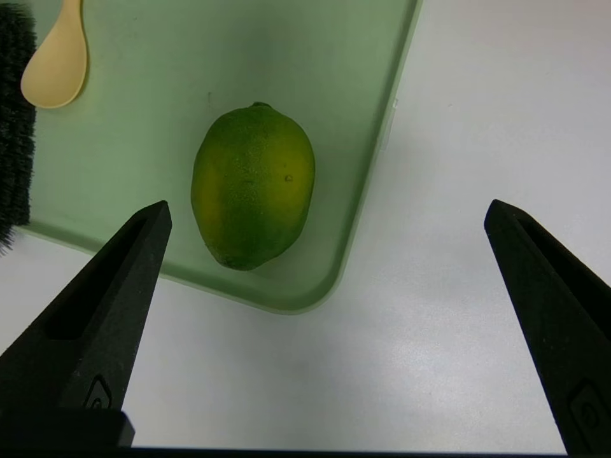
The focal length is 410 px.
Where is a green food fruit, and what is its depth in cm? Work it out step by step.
Position in the image: (252, 184)
Edges: (235, 269), (268, 104)
Size in the image = √((268 − 235)² + (269 − 104)²) = 168 px
Real size ≈ 8.3 cm
Depth = focal length × real size ÷ size in the image = 410 × 8.3 ÷ 168 = 20.3 cm
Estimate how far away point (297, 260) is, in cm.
25.1
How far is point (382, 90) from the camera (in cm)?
23.9
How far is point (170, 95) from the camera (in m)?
0.255
